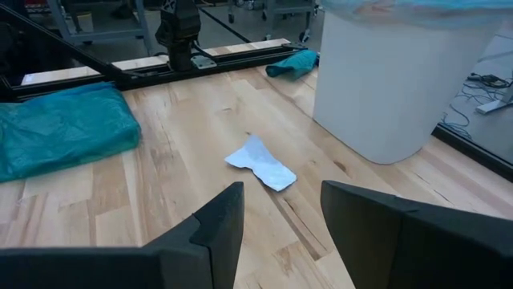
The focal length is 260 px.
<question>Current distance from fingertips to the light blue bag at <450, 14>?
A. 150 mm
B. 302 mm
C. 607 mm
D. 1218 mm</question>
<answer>B. 302 mm</answer>
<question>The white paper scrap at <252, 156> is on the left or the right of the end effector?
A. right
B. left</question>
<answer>B. left</answer>
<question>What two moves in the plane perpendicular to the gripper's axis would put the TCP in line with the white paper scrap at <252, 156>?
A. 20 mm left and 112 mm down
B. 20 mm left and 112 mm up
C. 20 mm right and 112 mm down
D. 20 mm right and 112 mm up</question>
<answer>A. 20 mm left and 112 mm down</answer>
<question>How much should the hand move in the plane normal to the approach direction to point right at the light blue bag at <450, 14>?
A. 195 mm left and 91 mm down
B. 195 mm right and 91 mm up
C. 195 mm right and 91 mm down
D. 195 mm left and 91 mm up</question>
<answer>B. 195 mm right and 91 mm up</answer>
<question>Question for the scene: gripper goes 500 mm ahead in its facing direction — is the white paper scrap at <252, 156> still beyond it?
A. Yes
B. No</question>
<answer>B. No</answer>
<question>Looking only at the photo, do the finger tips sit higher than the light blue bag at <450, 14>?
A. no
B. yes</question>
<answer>A. no</answer>
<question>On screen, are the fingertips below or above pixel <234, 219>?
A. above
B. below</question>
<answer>A. above</answer>
